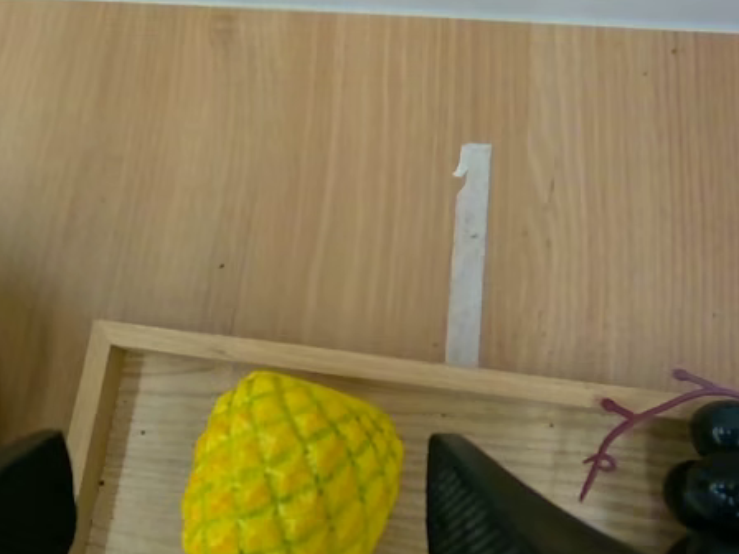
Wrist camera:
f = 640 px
Can you tell how far the surface at x=644, y=546 is from the camera? 20.9 centimetres
Can you tell how far the surface at x=556, y=150 is from the camera? 25.9 centimetres
Can you tell how far the surface at x=25, y=406 is from the camera? 23.3 centimetres
